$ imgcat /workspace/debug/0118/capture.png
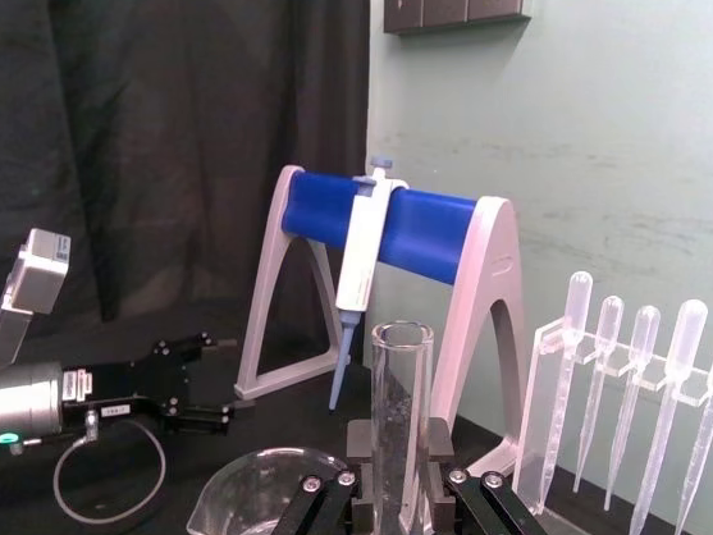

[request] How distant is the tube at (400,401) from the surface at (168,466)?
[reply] Approximately 442 mm
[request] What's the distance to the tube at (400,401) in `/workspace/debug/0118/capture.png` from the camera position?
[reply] Approximately 136 mm
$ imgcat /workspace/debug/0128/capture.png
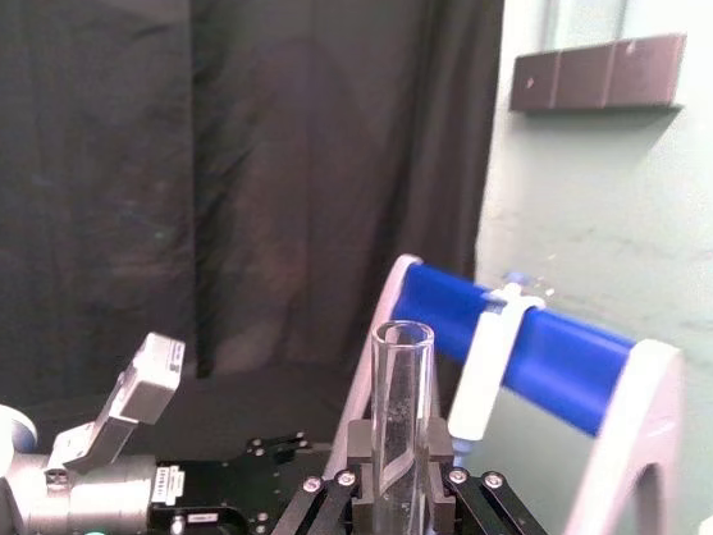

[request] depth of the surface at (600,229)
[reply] Approximately 757 mm
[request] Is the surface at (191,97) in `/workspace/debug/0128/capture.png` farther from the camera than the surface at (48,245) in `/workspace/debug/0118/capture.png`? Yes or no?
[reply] Yes
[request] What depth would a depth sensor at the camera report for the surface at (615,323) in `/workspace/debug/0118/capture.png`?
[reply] Approximately 338 mm
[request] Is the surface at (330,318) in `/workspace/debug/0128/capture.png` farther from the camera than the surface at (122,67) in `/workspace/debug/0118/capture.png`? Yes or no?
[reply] Yes
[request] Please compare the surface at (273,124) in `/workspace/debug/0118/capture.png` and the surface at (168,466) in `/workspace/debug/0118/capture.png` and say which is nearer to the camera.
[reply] The surface at (168,466) in `/workspace/debug/0118/capture.png`
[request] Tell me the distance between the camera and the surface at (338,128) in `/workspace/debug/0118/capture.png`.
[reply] Approximately 927 mm
